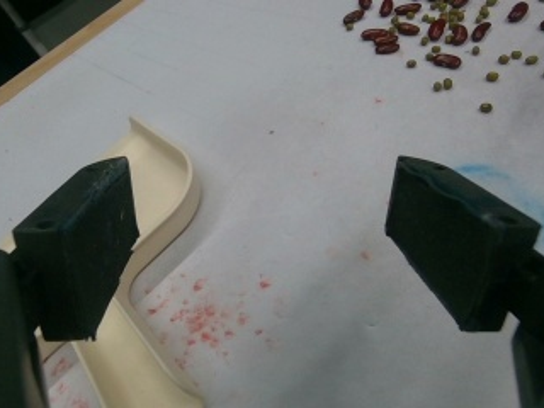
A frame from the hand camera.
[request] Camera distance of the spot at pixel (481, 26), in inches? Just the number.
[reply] 8.9
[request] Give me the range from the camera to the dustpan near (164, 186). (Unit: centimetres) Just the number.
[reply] 21.5
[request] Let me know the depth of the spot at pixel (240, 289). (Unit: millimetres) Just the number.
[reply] 167
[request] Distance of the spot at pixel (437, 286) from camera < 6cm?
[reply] no
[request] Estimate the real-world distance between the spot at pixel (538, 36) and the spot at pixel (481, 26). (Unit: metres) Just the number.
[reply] 0.029
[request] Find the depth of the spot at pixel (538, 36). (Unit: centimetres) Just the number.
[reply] 21.5
